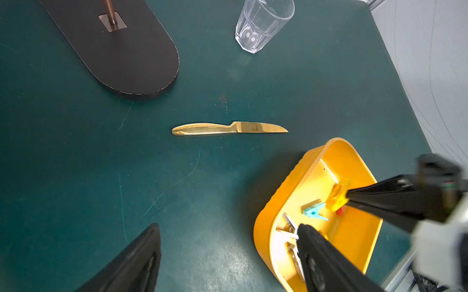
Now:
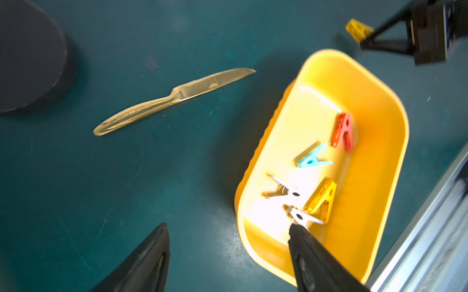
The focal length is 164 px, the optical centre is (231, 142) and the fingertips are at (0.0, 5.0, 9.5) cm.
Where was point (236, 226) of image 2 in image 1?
[251, 246]
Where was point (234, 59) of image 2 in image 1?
[275, 117]
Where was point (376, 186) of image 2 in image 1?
[358, 248]
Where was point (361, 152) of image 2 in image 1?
[348, 219]
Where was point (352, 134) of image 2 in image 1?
[343, 203]
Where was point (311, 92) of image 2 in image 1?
[321, 161]
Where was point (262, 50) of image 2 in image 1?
[293, 119]
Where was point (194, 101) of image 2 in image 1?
[243, 135]
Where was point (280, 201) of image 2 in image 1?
[286, 237]
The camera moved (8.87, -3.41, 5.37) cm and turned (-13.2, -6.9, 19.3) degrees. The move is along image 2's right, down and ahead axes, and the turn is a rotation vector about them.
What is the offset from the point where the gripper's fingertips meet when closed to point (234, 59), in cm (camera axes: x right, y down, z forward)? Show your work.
Same point in image 1: (275, 117)
Lens distortion: small
Corrected for the turn = (275, 117) rotated by (13.2, 6.9, -19.3) degrees = (282, 56)
Shift in x = 282 - 234 = 48 px
Pixels from centre = 282 - 231 = 51 px
Depth = (focal length · move right - pixels from centre · move ahead) / shift = (164 · 8.87 - 51 · 5.37) / 48 = (1454.68 - 273.87) / 48 = 1180.81 / 48 = 24.6 cm
Right of the camera ≈ 0.3 cm
Down from the camera ≈ -11.8 cm
From the fingertips = (right, down, depth) - fingertips = (0.3, -11.8, 24.6) - (0.0, 5.0, 9.5) = (0.3, -16.8, 15.1) cm
Between the fingers? no
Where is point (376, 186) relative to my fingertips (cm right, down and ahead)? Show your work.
Same point in image 1: (358, 248)
Lens distortion: small, but non-square pixels can throw off triangulation
Depth by eye ≈ 21.5 cm
Right of the camera ≈ 19.1 cm
Down from the camera ≈ 5.4 cm
From the fingertips = (right, down, depth) - fingertips = (19.1, 5.4, 21.5) - (0.0, 5.0, 9.5) = (19.1, 0.4, 12.0) cm
Between the fingers? no
